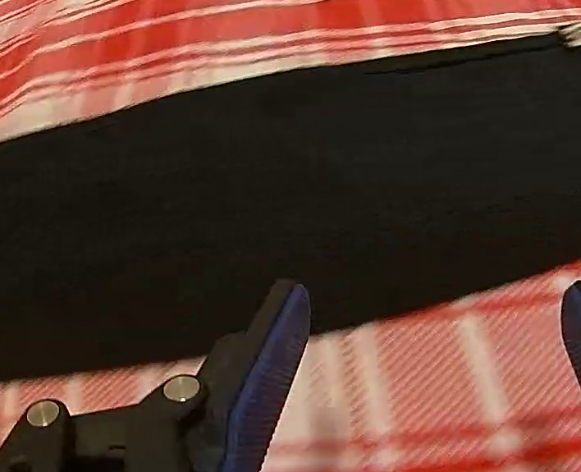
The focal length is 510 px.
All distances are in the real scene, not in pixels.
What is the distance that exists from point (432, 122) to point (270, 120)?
0.270ft

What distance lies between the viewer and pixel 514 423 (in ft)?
0.50

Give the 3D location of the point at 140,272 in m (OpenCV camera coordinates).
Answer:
(-0.069, 0.018, 0.223)

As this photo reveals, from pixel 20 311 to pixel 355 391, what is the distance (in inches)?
6.65

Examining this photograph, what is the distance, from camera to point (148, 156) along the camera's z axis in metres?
0.26

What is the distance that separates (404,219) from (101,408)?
0.15 m

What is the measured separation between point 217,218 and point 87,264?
2.77 inches

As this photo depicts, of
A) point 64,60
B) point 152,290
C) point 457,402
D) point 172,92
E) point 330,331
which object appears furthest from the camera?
point 64,60

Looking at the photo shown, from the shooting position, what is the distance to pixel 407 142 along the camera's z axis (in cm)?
22.6

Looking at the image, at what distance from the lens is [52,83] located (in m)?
0.32

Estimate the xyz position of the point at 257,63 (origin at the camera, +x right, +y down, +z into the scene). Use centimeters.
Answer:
(-2.2, -9.8, 28.1)

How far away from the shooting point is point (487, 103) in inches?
8.97

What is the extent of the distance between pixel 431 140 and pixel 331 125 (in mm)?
50

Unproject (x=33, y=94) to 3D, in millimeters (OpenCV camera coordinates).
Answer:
(-193, -90, 324)

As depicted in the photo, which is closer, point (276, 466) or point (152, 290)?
point (276, 466)

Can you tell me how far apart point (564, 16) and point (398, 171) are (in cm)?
15.8

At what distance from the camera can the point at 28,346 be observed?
0.21 meters

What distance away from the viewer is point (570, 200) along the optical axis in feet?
0.62

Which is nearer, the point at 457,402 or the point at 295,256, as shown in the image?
the point at 457,402

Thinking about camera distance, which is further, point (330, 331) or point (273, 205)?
point (273, 205)

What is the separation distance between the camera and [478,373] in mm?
165

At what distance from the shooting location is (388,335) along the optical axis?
18.2 cm

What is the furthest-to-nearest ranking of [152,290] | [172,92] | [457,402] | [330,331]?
[172,92] → [152,290] → [330,331] → [457,402]
